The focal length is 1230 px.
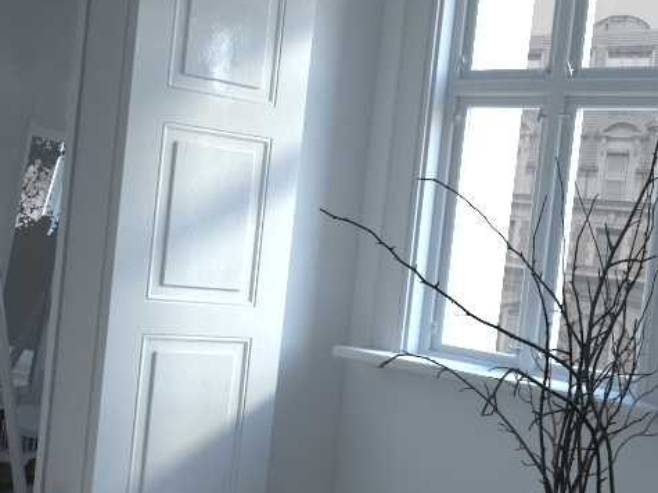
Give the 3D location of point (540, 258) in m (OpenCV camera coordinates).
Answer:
(0.75, 0.04, 4.31)

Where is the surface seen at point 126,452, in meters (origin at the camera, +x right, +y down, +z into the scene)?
(-0.68, 0.70, 4.23)

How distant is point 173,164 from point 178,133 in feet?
0.34

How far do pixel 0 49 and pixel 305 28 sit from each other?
3.22 meters

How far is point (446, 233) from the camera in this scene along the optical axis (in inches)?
185

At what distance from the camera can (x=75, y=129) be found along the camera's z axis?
4.42 metres

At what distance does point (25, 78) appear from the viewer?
7.30 metres

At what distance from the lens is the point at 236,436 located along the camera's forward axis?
14.6ft

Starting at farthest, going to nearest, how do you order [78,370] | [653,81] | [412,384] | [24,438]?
[24,438] → [412,384] → [78,370] → [653,81]

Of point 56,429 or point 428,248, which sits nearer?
point 56,429

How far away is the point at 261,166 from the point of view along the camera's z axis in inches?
175

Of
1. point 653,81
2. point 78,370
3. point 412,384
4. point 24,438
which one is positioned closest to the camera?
point 653,81

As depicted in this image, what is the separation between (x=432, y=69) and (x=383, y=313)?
0.95 meters

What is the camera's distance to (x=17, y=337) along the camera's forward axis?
521cm

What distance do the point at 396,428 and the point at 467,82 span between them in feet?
4.45

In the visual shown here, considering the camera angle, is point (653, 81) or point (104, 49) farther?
point (104, 49)

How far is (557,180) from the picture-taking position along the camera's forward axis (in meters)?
4.32

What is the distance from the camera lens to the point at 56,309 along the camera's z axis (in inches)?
174

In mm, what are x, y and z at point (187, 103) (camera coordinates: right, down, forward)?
(-473, -484, 4271)

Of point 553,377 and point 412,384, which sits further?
point 412,384

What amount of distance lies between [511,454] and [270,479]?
1.00 meters

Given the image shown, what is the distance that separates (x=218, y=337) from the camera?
4.39m

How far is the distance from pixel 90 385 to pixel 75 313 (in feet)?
0.86
